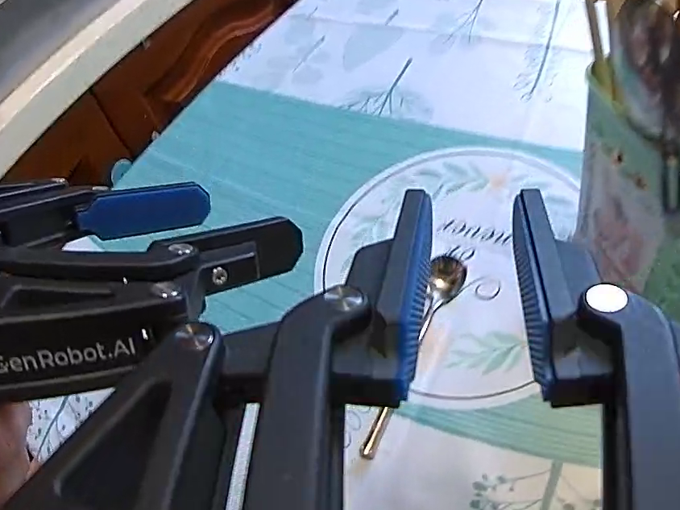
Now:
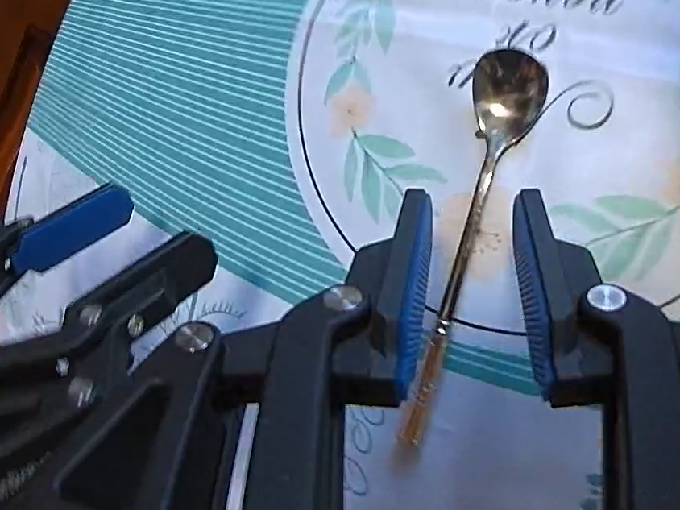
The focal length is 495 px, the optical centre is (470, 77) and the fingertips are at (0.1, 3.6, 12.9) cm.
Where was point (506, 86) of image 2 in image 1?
[445, 273]
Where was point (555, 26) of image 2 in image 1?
[475, 249]
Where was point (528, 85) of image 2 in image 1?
[456, 274]
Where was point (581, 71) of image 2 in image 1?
[485, 271]
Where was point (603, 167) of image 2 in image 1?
[491, 318]
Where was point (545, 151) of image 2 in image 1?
[462, 307]
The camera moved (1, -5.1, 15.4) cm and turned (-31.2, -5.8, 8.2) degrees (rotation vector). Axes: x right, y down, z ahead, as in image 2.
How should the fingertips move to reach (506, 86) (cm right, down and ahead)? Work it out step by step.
In image 1: (445, 273)
Lens distortion: too large to triangulate
Estimated depth ≈ 16.2 cm
Right of the camera = (x − centre x) × depth ÷ focal length = (506 − 470) × 16.2 ÷ 495 = 1.2 cm
Down from the camera = (y − centre y) × depth ÷ focal length = (86 − 77) × 16.2 ÷ 495 = 0.3 cm
From the fingertips = (right, down, depth) − fingertips = (1.2, 0.3, 16.2) − (0.1, 3.6, 12.9) = (1.1, -3.3, 3.3) cm
Would closing now pinch that exact spot? no
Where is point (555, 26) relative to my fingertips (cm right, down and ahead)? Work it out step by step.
In image 1: (475, 249)
Lens distortion: too large to triangulate
Estimated depth ≈ 17.7 cm
Right of the camera = (x − centre x) × depth ÷ focal length = (555 − 470) × 17.7 ÷ 495 = 3.0 cm
Down from the camera = (y − centre y) × depth ÷ focal length = (26 − 77) × 17.7 ÷ 495 = -1.8 cm
From the fingertips = (right, down, depth) − fingertips = (3.0, -1.8, 17.7) − (0.1, 3.6, 12.9) = (2.9, -5.4, 4.8) cm
Would closing now pinch that exact spot? no
